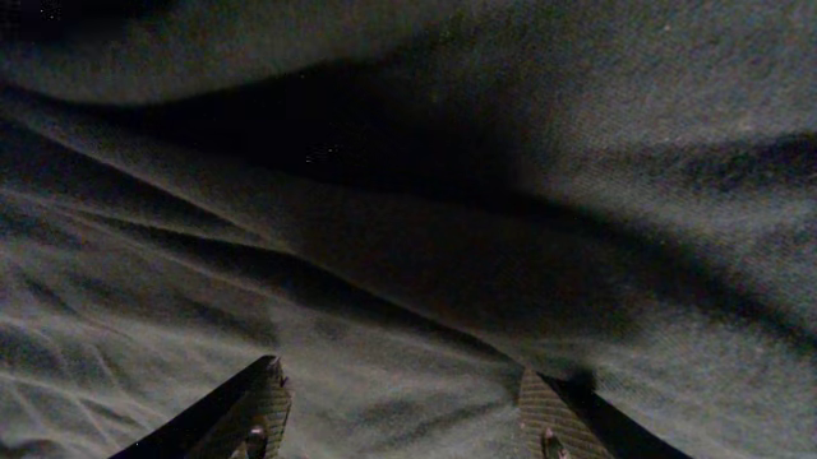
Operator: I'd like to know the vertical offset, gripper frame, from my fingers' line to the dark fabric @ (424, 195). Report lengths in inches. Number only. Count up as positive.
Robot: 1.7
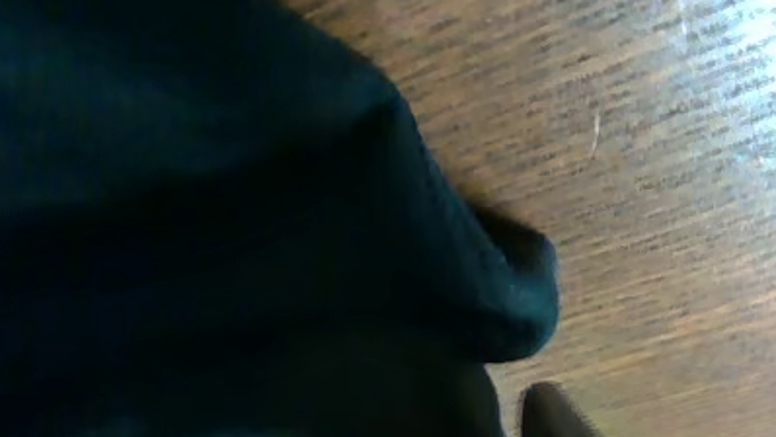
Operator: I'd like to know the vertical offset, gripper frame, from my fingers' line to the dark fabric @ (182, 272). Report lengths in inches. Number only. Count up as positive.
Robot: 0.9
